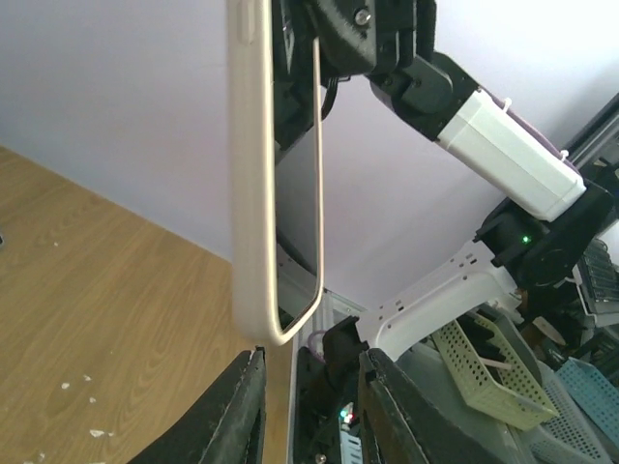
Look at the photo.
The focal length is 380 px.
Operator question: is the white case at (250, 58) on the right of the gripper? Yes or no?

no

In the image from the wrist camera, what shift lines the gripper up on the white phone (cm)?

1.0 left, 3.8 up

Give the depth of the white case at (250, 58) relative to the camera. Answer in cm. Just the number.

9.5

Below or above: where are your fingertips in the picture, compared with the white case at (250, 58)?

below

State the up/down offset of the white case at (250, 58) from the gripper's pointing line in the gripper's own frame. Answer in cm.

7.1 up

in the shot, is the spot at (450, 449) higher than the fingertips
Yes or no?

no

